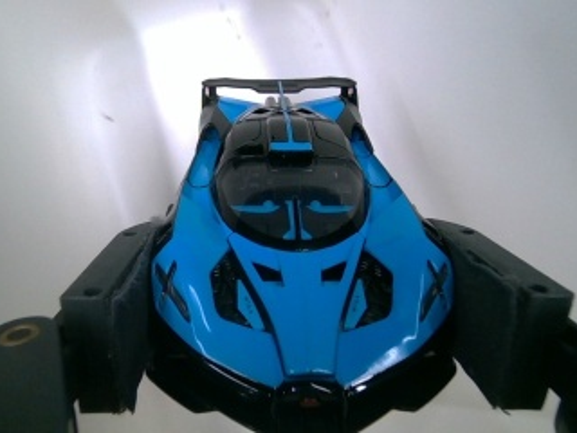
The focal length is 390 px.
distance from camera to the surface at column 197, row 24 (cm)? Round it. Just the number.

24

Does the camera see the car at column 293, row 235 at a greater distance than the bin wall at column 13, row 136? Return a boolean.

false

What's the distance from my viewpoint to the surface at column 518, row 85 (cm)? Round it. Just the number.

27

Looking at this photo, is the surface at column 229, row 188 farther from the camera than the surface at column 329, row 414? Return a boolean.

true

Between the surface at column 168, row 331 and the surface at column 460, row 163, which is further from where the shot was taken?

surface at column 460, row 163

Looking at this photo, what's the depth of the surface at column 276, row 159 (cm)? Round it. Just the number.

9

